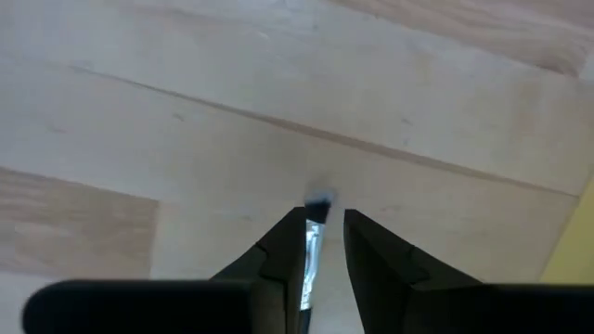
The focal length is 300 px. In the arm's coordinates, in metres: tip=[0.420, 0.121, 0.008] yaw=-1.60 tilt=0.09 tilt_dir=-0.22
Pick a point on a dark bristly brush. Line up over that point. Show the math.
Dark bristly brush: pixel (318, 199)
Where the gripper would land: (322, 201)
Gap right in the picture ≈ -0.002 m
Gap up in the picture ≈ 0.000 m
Picture right, in the arm's axes = (cos(yaw), sin(yaw)) = (cos(-1.60), sin(-1.60)) = (-0.029, -1.000)
Picture up, in the arm's axes = (-sin(yaw), cos(yaw)) = (1.000, -0.029)
Move = gap right · picture right + gap up · picture up = -0.002 · (-0.029, -1.000) + 0.000 · (1.000, -0.029) = (0.000, 0.002) m
Target = tip + move = (0.420, 0.121) + (0.000, 0.002) = (0.420, 0.123) m
Length of the move = √(0.000² + 0.002²) = 0.002 m
Lined up before the move (within 0.02 m)? 0.002 < 0.02, so yes
